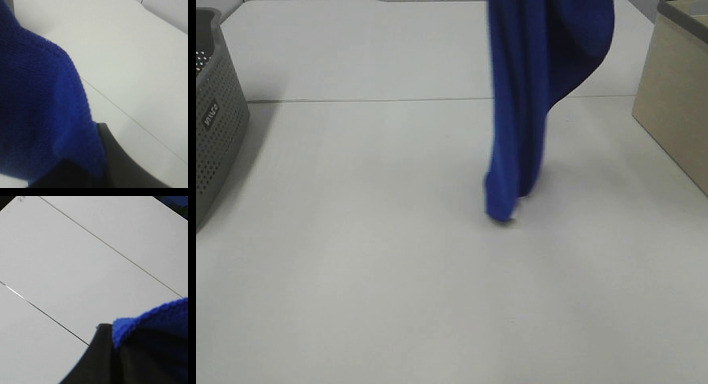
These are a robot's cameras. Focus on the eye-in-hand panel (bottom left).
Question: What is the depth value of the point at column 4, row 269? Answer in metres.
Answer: 1.083 metres

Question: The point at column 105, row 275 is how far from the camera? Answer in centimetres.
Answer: 115.1 centimetres

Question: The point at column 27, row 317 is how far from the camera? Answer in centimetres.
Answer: 104.5 centimetres

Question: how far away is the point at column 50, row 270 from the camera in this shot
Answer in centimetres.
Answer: 111.5 centimetres

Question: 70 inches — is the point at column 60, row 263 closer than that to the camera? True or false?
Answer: True

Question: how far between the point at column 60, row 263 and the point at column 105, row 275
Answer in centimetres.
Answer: 19.3 centimetres

